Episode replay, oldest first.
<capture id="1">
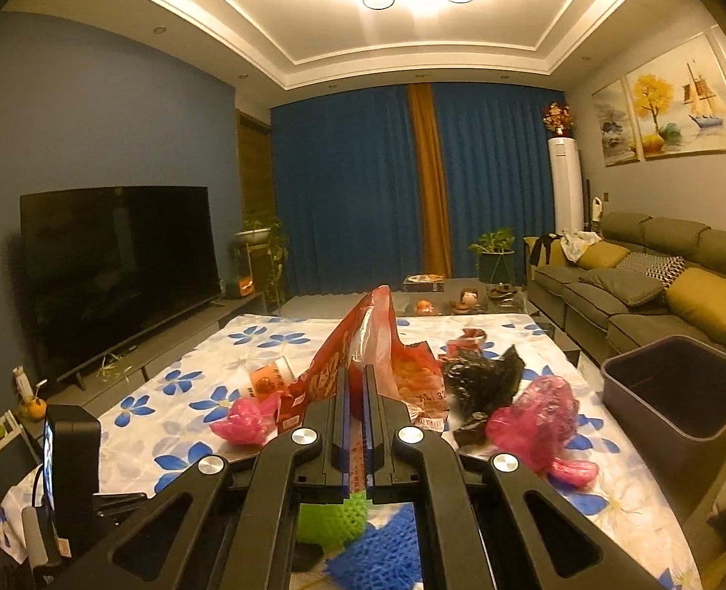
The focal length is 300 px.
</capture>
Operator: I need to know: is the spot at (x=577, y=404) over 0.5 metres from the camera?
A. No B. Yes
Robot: A.
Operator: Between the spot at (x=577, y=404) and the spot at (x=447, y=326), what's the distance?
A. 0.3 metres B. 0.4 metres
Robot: B.
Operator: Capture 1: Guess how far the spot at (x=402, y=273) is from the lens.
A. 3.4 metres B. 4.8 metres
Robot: A.
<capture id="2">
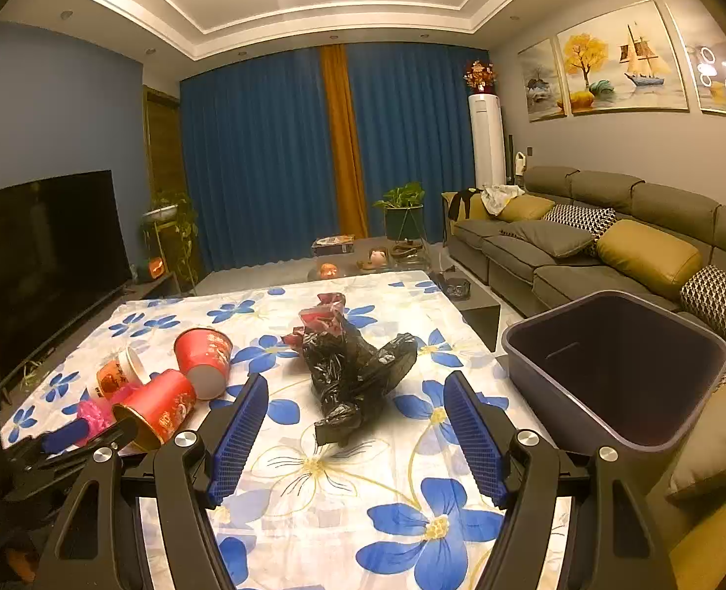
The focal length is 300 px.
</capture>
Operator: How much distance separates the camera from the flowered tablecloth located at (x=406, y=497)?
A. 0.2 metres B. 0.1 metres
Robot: A.
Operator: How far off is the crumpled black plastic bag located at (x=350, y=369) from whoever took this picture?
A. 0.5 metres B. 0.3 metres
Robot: B.
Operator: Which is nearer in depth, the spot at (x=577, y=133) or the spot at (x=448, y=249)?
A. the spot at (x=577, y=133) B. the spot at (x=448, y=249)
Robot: A.
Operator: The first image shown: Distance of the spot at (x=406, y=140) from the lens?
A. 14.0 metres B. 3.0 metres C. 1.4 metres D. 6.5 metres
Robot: B.
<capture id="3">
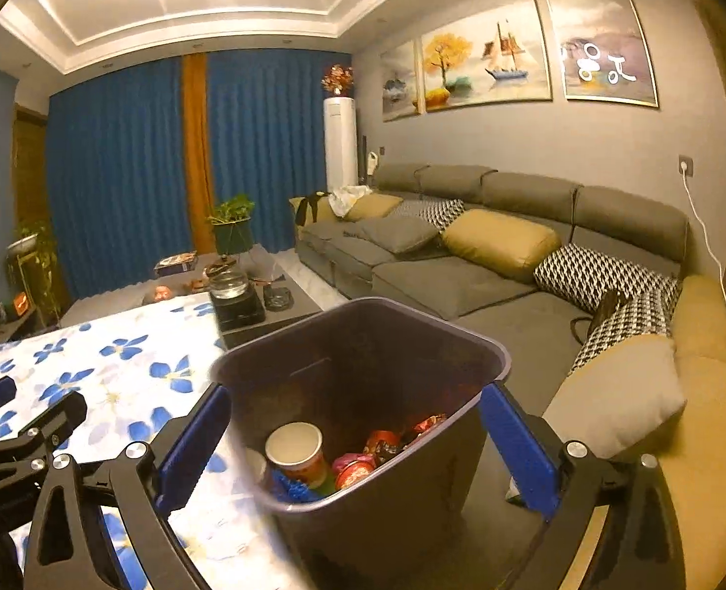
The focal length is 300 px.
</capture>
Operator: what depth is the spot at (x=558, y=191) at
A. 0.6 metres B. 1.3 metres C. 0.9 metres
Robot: B.
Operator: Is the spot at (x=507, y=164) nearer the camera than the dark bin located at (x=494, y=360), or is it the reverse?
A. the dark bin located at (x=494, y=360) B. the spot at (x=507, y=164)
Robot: A.
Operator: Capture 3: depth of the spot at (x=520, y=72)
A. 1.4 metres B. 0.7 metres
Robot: A.
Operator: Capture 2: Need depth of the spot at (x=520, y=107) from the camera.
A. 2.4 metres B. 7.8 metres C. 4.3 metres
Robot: A.
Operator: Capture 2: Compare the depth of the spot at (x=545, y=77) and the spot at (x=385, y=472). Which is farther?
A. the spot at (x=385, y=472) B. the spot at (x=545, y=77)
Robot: B.
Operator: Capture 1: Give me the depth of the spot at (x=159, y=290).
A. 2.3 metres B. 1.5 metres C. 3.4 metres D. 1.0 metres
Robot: B.
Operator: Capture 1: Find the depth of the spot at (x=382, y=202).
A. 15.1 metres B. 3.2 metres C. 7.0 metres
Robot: B.
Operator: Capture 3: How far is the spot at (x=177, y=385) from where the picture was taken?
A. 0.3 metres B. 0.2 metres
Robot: A.
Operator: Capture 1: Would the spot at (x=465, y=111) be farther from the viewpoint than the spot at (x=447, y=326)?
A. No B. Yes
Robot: B.
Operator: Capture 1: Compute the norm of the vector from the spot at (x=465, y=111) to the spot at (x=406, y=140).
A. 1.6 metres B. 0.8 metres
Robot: B.
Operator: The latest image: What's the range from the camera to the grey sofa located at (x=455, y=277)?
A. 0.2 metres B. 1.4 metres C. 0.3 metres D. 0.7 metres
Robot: B.
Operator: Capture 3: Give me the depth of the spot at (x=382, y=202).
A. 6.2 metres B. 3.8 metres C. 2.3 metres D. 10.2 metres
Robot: C.
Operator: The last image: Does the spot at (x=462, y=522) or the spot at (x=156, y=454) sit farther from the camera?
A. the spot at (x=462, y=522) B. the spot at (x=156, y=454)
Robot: A.
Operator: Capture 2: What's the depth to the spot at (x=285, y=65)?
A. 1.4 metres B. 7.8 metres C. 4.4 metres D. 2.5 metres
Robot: D.
